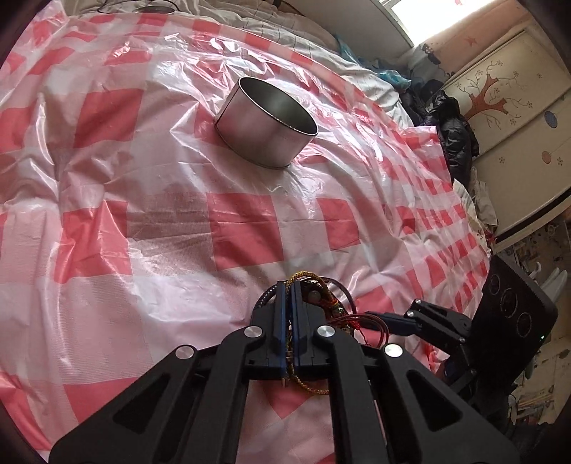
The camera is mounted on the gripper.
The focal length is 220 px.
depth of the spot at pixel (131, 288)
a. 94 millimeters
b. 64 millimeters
a
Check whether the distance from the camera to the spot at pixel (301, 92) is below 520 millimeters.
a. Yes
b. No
a
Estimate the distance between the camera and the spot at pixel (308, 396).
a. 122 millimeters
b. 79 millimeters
a
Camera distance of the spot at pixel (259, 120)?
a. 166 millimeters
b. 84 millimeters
a
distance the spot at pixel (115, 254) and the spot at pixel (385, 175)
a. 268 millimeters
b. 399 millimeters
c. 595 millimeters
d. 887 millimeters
b
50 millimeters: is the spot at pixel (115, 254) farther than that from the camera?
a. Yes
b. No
a
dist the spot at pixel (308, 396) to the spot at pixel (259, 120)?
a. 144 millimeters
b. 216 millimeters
b
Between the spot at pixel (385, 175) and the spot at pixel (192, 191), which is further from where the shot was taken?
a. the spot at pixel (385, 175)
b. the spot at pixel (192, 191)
a
